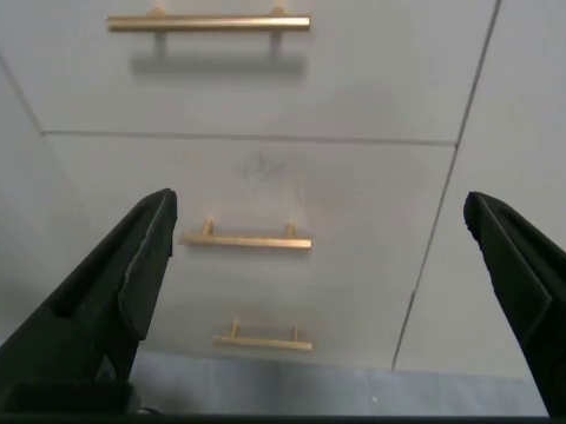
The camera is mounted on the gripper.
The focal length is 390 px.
the drawers at [250, 177] distance to camera: 38.7 cm.
estimated 3D distance, the drawers at [250, 177] to pixel [313, 191]: 6.5 cm.
distance pixel [231, 141] to pixel [287, 285]: 23.9 cm.
